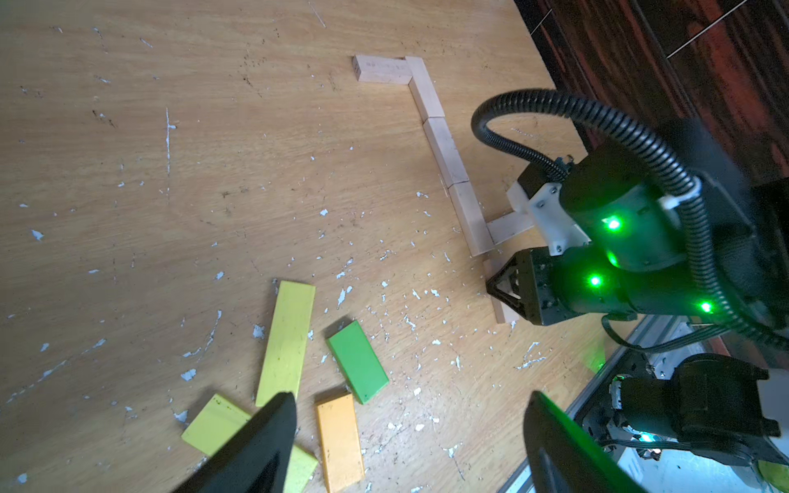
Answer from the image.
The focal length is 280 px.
distance from fingertips to the coloured planks near (285, 342):
15.8 centimeters
